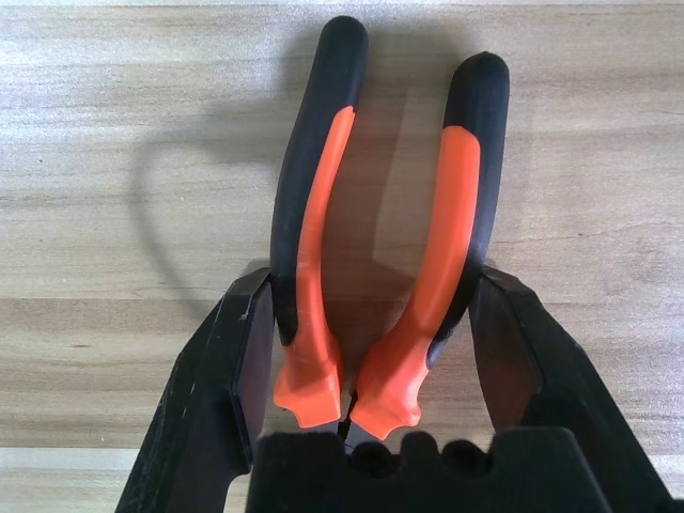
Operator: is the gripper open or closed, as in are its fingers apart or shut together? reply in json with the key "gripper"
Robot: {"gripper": "open"}
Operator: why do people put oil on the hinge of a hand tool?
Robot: oil cuts down friction so the hinge moves smoothly, and it helps keep rust away.
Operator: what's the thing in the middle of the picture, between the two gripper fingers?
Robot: it's a pair of pliers with orange and black handles.
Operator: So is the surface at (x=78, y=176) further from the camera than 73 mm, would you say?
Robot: yes
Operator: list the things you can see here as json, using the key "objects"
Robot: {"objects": ["orange and black pliers", "black gripper", "light wood-grain surface"]}
